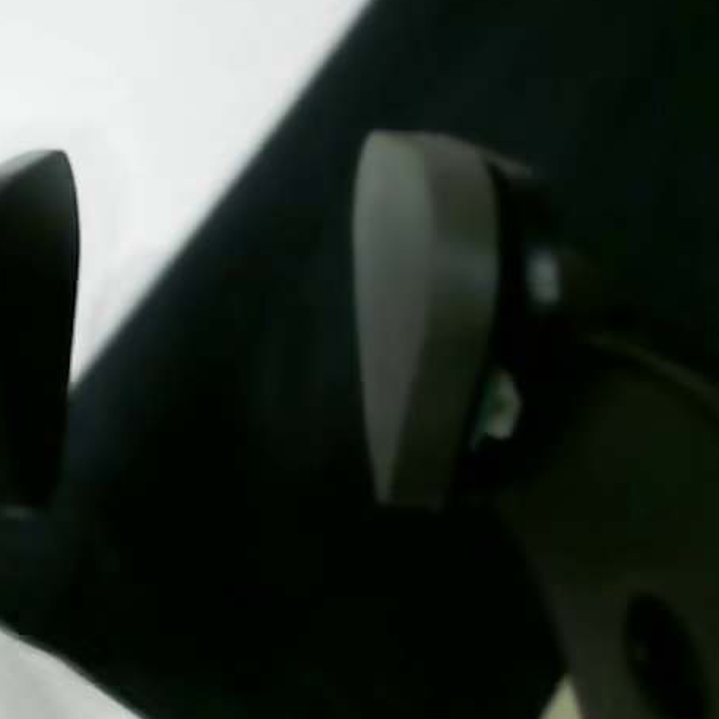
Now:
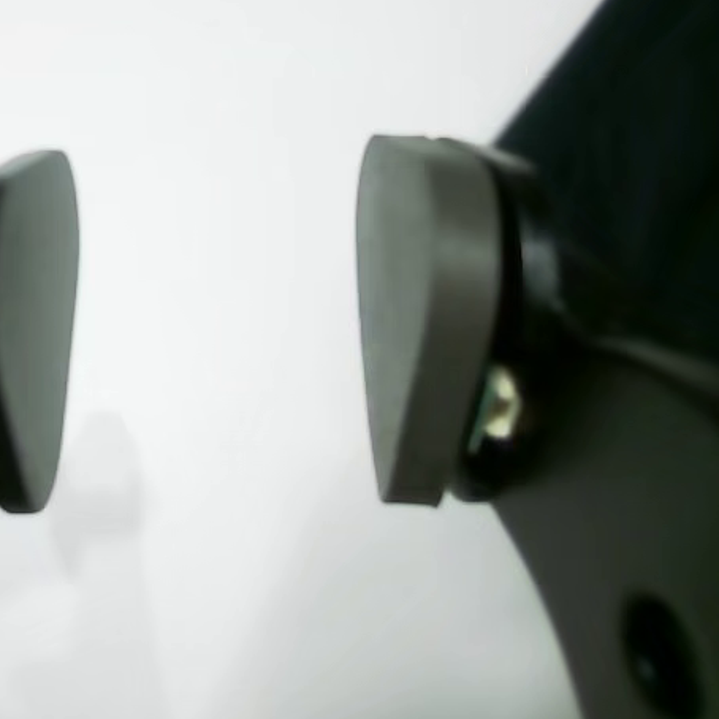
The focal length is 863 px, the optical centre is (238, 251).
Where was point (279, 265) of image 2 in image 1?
[77, 42]
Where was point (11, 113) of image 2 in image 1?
out of view
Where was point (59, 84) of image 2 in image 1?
out of view
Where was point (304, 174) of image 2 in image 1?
out of view
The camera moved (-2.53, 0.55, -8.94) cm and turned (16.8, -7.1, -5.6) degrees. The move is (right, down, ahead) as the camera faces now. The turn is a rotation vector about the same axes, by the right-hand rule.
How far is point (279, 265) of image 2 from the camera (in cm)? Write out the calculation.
In image 1: (77, 42)
Lens distortion: small
Without the rotation = (77, 42) rotated by (-16.8, 7.1, 5.6) degrees = (197, 291)
Shift in x = 197 - 279 = -82 px
Pixels from centre = 197 - 238 = -41 px
Depth = (focal length * move right - pixels from centre * move ahead) / shift = (863 * (-2.53) - (-41) * (-8.94)) / (-82) = (-2183.39 - 366.54) / (-82) = -2549.93 / (-82) = 31.1 cm
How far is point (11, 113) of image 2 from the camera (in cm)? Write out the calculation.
In image 1: out of view, so can't triangulate
Depth ≈ 30.2 cm
